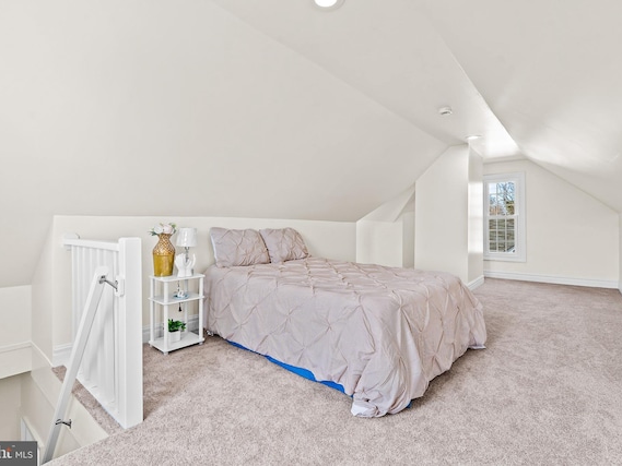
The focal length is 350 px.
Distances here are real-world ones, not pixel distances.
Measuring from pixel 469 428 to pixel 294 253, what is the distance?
2.40 metres

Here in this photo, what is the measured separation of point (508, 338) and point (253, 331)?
2.11 m

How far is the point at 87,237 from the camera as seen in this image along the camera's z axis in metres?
2.57

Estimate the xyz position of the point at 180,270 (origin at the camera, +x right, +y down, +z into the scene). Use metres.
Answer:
(-1.03, 0.29, 2.79)

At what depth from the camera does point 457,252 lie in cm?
473

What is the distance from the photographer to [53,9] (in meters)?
1.52

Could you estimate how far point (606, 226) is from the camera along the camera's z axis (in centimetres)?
511

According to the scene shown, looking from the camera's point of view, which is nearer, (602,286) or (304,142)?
(304,142)

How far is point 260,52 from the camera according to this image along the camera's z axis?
7.17 ft

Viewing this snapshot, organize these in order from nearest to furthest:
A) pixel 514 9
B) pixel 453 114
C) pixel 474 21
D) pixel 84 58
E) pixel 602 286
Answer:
pixel 514 9 < pixel 474 21 < pixel 84 58 < pixel 453 114 < pixel 602 286

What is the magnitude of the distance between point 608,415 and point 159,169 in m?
3.05

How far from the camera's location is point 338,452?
1.51 m

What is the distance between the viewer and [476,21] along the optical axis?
1454 millimetres

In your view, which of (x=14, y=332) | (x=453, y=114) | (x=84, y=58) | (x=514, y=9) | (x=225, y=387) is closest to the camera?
(x=514, y=9)

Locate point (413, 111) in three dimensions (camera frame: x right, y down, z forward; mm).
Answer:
(988, -1168, 3387)

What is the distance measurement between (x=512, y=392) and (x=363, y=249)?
3620 mm

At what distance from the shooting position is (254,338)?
250cm

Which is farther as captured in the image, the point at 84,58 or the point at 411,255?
the point at 411,255

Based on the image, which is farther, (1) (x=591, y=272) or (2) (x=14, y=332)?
(1) (x=591, y=272)

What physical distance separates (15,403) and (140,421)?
6.79ft

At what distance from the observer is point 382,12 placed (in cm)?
180

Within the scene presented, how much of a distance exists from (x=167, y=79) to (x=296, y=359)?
1841 millimetres

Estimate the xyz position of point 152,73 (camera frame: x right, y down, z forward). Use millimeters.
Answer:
(-882, -889, 1962)
